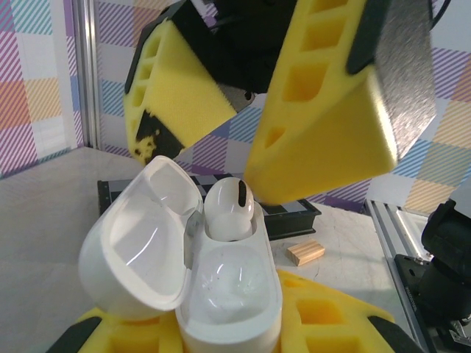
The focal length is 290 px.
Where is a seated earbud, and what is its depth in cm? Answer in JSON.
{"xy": [229, 198], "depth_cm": 8.5}
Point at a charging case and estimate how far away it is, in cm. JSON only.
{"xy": [224, 298], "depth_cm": 6.1}
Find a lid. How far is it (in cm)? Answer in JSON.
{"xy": [135, 251], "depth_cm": 5.7}
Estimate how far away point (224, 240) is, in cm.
7.9
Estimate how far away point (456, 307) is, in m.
0.356
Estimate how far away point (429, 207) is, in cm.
65.7
